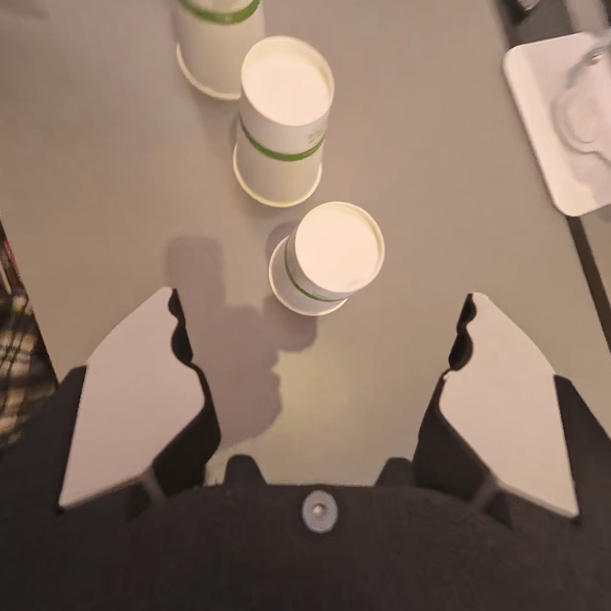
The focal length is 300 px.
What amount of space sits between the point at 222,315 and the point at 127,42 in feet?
0.906

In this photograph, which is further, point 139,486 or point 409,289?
point 409,289

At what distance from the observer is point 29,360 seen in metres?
0.360

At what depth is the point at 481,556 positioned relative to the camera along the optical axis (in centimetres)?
4.3

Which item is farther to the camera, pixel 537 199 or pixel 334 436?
pixel 537 199

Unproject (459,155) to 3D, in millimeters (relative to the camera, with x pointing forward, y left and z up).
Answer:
(345, -184, 177)

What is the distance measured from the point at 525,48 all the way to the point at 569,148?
0.455ft

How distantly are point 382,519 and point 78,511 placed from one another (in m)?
0.052

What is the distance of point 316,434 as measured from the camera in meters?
0.302

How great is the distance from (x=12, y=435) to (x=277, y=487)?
44.6 centimetres

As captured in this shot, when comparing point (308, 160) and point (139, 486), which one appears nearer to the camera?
point (139, 486)

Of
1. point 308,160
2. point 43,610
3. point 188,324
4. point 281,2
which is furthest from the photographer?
point 281,2

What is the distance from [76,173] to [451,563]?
365 mm

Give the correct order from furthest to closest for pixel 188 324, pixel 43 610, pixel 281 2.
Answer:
1. pixel 281 2
2. pixel 188 324
3. pixel 43 610

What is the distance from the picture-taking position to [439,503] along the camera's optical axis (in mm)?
49

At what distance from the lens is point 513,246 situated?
34.9 cm

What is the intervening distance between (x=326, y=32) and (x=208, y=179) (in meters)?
0.214

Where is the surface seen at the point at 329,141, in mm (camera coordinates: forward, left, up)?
(322, -27, 177)

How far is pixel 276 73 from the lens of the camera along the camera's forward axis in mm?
203

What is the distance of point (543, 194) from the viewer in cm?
36.0

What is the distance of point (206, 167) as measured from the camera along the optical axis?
11.83 inches

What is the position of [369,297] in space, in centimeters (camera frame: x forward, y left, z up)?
(31.8, -7.0, 0.9)

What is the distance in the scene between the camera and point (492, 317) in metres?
0.100
